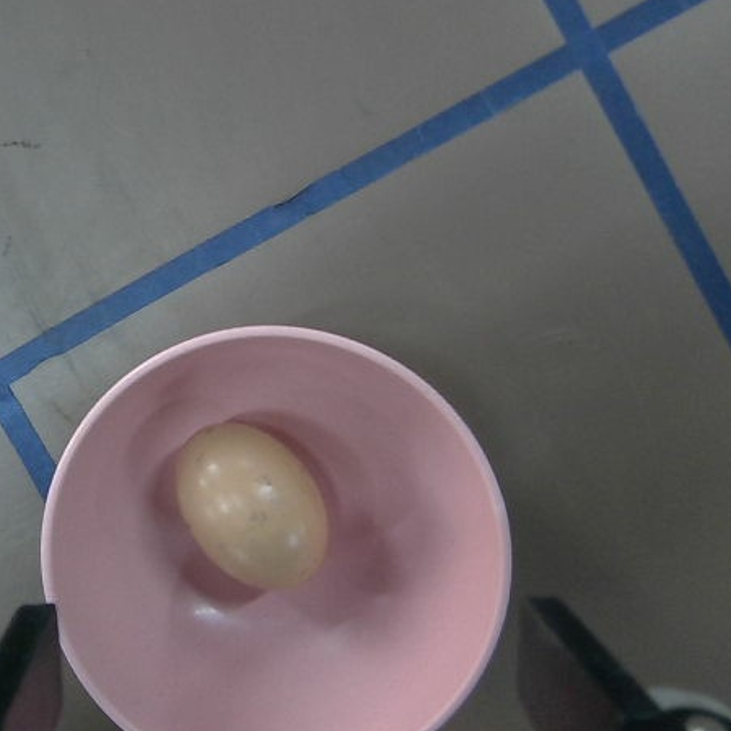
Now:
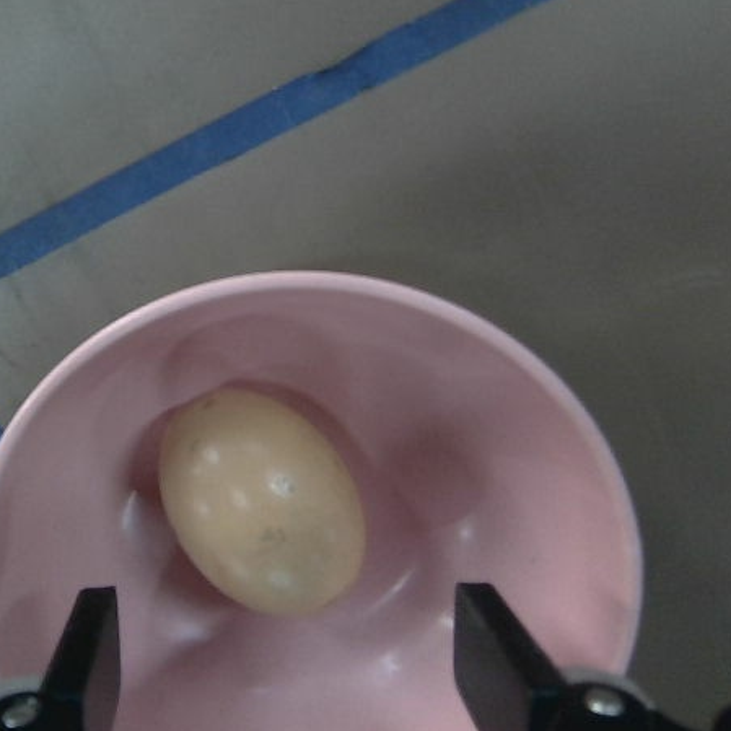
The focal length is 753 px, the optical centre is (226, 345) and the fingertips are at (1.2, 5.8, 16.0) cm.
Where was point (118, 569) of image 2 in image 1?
[149, 569]
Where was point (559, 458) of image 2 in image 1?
[450, 457]
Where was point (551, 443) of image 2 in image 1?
[443, 446]
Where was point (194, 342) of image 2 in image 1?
[196, 386]
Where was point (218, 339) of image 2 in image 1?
[213, 384]
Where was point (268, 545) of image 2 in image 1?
[257, 532]
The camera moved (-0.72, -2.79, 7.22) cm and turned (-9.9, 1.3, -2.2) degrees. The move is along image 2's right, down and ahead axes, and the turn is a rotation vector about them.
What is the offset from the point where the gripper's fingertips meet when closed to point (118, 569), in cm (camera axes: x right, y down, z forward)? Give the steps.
In image 1: (149, 569)
Lens distortion: small
Without the rotation = (149, 569) rotated by (9.9, -1.3, 2.2) degrees = (129, 430)
Parallax in y = 430 - 569 = -139 px
Pixels from centre = 430 - 345 = 85 px
Depth = (focal length * move down - pixels from centre * move ahead) / parallax = (753 * (-2.79) - 85 * 7.22) / (-139) = (-2100.87 - 613.7) / (-139) = -2714.57 / (-139) = 19.5 cm
Right of the camera = (x - centre x) * depth / focal length = (118 - 226) * 19.5 / 753 = -2.8 cm
Down from the camera = (y - centre y) * depth / focal length = (569 - 345) * 19.5 / 753 = 5.8 cm
From the fingertips = (right, down, depth) - fingertips = (-2.8, 5.8, 19.5) - (1.2, 5.8, 16.0) = (-4.0, 0.0, 3.5) cm
Would the fingertips close on that exact spot? no
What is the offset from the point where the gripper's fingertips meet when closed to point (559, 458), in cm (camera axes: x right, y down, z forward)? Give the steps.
In image 1: (450, 457)
Lens distortion: small
Without the rotation = (450, 457) rotated by (9.9, -1.3, 2.2) degrees = (427, 334)
Parallax in x = 427 - 559 = -132 px
Pixels from centre = 427 - 226 = 201 px
Depth = (focal length * move right - pixels from centre * move ahead) / parallax = (753 * (-0.72) - 201 * 7.22) / (-132) = (-542.16 - 1451.22) / (-132) = -1993.38 / (-132) = 15.1 cm
Right of the camera = (x - centre x) * depth / focal length = (559 - 226) * 15.1 / 753 = 6.7 cm
Down from the camera = (y - centre y) * depth / focal length = (458 - 345) * 15.1 / 753 = 2.3 cm
From the fingertips = (right, down, depth) - fingertips = (6.7, 2.3, 15.1) - (1.2, 5.8, 16.0) = (5.5, -3.5, -0.9) cm
Would the fingertips close on that exact spot? no
